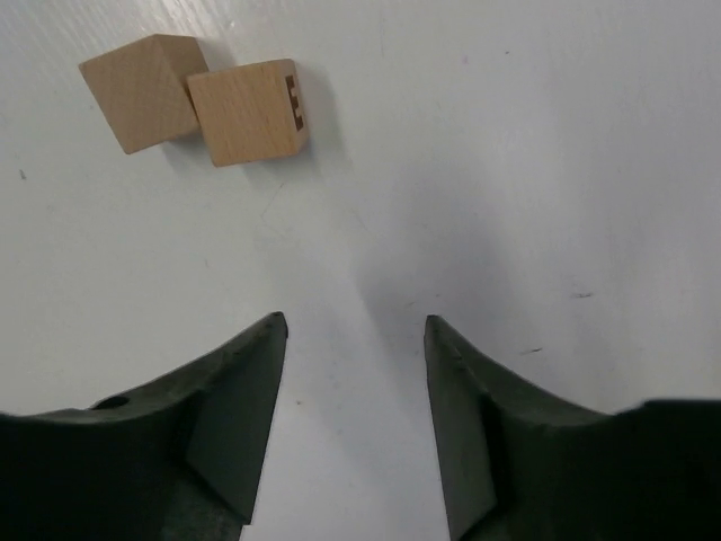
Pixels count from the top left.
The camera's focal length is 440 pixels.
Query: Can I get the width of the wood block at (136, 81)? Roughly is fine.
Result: Around 4 centimetres across.
